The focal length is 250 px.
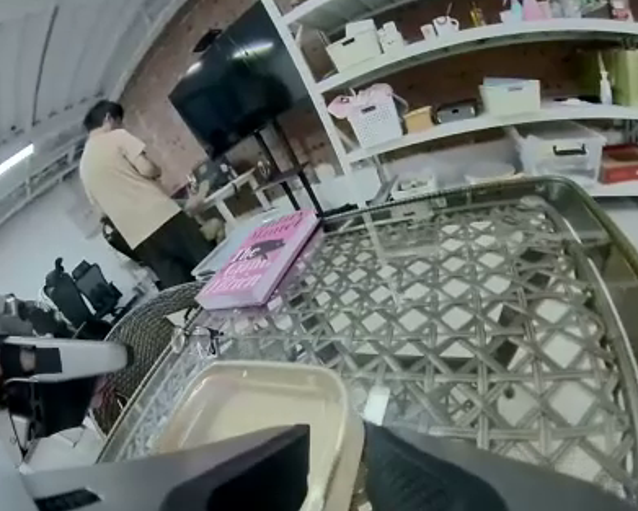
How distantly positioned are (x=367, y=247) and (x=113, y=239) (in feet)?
6.743

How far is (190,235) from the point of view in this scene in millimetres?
1460

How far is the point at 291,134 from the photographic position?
213.0 centimetres

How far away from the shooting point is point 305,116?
1985mm

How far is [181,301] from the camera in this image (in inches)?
28.80

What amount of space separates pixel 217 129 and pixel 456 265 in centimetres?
211.9

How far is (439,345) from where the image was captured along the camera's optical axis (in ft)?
0.584

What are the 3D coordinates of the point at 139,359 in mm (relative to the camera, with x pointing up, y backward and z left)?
(-286, -612, 546)

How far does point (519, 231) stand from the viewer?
239 mm

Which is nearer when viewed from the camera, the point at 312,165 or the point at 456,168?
the point at 456,168

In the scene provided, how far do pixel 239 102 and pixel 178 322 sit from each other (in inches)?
62.91

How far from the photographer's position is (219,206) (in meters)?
2.051

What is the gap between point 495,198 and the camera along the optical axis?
1.018ft

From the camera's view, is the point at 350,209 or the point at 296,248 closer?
the point at 296,248

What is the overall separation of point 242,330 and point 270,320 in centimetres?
4.8

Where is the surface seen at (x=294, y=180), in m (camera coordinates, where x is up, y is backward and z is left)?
(0.699, -2.314, 0.228)

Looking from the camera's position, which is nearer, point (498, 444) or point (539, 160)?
point (498, 444)

